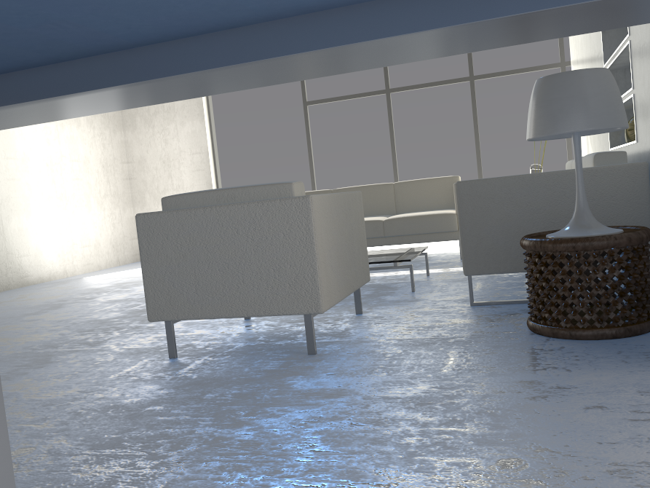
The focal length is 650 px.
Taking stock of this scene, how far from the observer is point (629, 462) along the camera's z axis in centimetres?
128

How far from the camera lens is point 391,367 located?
2137 millimetres

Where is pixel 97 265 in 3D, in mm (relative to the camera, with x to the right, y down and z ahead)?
(-2723, 257, 7701)

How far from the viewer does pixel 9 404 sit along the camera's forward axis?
84.7 inches

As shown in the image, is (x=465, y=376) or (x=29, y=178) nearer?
(x=465, y=376)

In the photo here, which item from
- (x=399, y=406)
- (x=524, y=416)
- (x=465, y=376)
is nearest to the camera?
(x=524, y=416)

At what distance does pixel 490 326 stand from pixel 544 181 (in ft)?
2.40

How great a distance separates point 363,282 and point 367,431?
1439 mm

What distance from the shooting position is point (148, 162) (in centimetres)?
835

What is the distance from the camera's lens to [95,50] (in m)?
0.67

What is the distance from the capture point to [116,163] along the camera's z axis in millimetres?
8229

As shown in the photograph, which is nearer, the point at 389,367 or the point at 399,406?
the point at 399,406

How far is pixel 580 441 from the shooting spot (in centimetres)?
140

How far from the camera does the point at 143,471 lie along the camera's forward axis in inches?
57.9

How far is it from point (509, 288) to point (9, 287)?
503 cm

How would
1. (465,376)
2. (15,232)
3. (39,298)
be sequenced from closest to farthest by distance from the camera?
1. (465,376)
2. (39,298)
3. (15,232)

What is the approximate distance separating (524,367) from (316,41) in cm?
161

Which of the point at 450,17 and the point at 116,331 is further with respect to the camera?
the point at 116,331

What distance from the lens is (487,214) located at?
2.94m

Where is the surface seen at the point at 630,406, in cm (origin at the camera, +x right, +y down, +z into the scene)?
(74, 39, 157)

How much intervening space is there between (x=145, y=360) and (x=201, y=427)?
3.17 feet

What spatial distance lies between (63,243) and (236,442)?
20.3 ft

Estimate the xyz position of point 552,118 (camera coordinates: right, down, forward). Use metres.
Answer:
(0.79, -0.44, 2.26)
